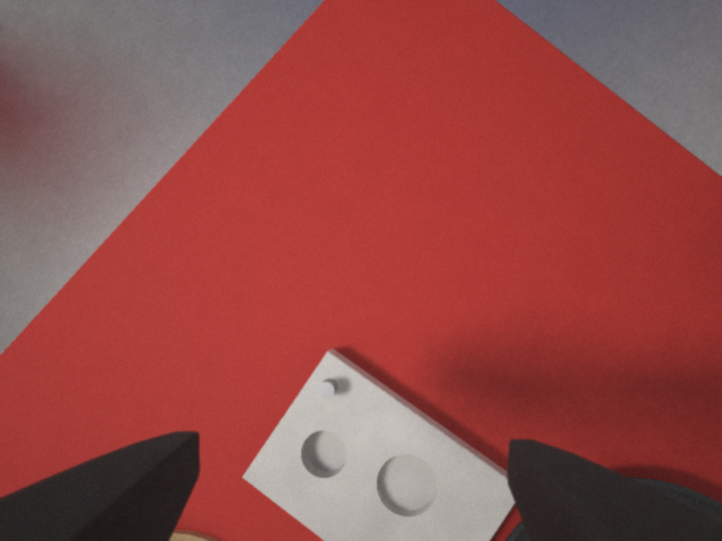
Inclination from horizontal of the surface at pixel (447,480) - 0 degrees
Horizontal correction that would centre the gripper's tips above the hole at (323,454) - 3.8 cm
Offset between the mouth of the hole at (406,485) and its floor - 0.6 cm
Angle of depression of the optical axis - 83 degrees
